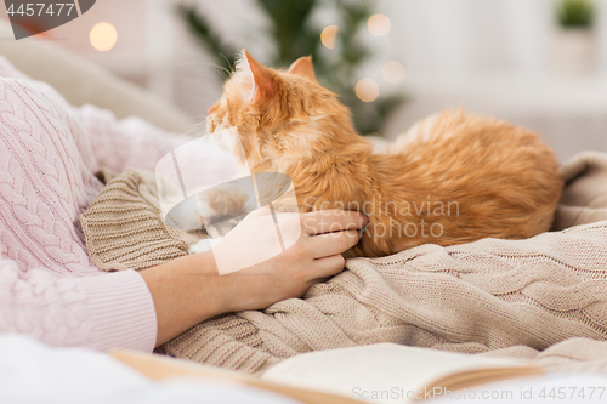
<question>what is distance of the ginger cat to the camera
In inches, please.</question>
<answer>21 inches</answer>
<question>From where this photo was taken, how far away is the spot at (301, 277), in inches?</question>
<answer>18 inches</answer>
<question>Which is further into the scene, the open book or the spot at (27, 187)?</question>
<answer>the spot at (27, 187)</answer>
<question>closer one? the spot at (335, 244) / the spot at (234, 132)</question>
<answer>the spot at (335, 244)</answer>
